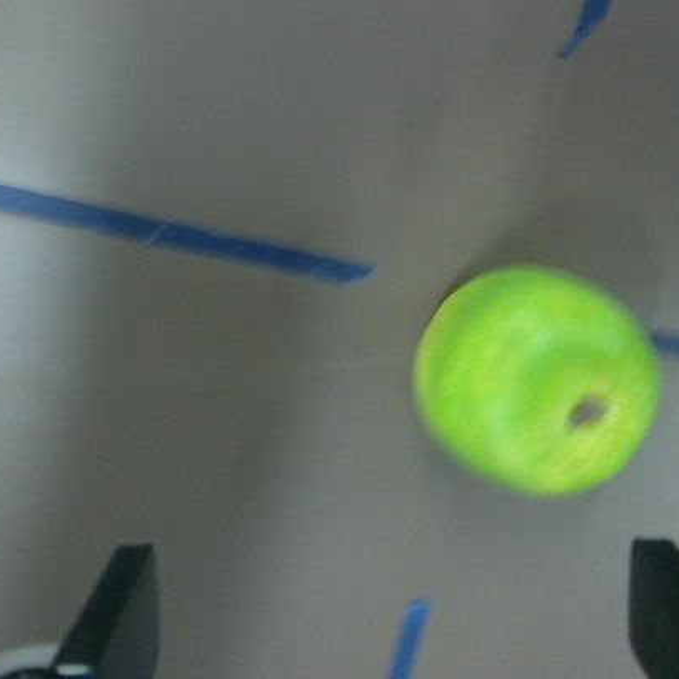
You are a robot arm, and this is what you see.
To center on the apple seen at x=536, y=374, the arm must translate right.
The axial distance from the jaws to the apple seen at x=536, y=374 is 0.110 meters.
